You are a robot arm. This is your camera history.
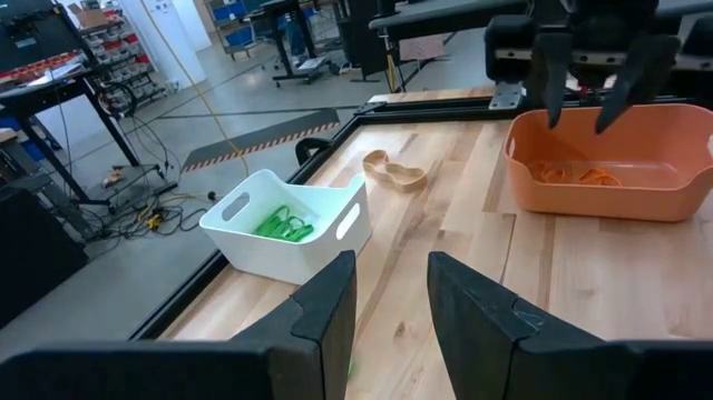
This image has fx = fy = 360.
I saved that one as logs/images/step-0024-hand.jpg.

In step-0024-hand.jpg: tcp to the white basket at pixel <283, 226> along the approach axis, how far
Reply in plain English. Approx. 15.6 in.
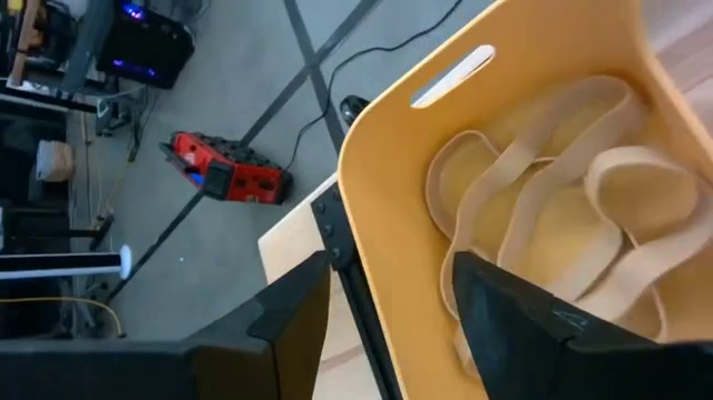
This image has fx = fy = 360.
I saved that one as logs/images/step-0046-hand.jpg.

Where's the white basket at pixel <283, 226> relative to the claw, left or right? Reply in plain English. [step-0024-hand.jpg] It's left for the white basket at pixel <283, 226>.
